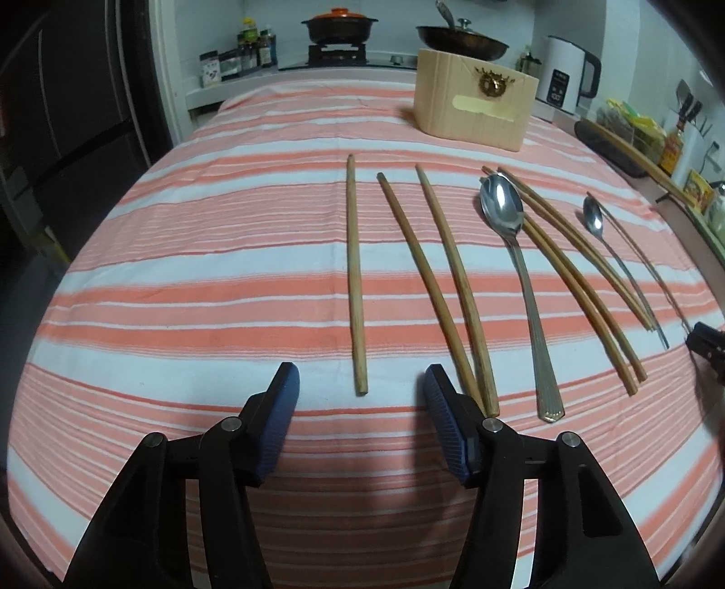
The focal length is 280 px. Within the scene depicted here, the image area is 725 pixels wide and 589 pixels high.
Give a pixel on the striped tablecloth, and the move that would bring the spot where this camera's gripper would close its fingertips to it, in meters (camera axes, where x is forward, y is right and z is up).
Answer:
(181, 272), offset (0.031, -0.120, 0.053)

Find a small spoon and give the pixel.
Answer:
(602, 240)

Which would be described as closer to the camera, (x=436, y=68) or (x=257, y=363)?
(x=257, y=363)

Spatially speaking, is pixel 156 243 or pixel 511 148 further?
pixel 511 148

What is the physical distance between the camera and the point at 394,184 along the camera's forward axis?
8.98 inches

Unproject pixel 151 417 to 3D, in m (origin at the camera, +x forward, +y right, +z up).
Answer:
(0.102, -0.104, -0.059)

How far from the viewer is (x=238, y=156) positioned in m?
0.270

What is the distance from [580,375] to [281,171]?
0.289 meters

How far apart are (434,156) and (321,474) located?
0.306 meters

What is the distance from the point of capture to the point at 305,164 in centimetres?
25.1

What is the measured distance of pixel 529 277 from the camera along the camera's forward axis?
163 mm

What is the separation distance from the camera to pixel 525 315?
0.146 m

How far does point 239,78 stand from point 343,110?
494 millimetres

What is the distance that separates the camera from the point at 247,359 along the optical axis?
12.7 cm

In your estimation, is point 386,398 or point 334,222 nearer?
point 386,398

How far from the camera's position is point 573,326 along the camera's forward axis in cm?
14.0

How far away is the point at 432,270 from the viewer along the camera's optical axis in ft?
0.543

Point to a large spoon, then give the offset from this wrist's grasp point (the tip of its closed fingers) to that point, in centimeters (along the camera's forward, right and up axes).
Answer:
(522,270), offset (3.7, 11.1, 5.4)

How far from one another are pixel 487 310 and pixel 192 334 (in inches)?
6.51

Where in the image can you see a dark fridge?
[68,113]

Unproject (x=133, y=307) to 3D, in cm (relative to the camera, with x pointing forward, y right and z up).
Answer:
(14.2, -15.2, -0.5)
